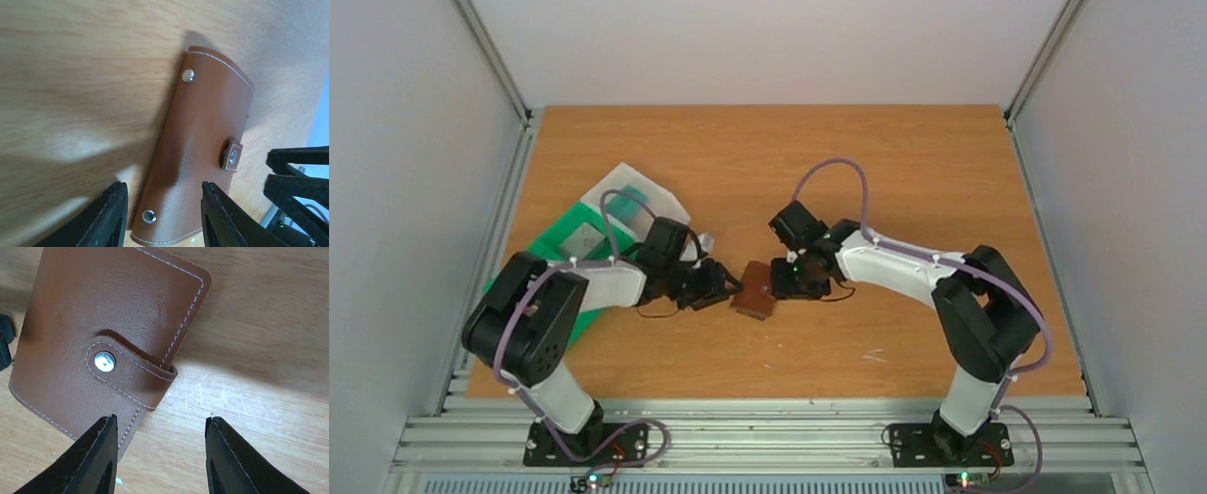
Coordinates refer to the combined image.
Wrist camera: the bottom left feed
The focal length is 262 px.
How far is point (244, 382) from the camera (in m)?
0.12
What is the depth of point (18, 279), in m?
0.14
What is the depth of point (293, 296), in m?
0.10
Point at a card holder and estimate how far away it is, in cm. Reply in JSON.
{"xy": [106, 326], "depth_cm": 11.0}
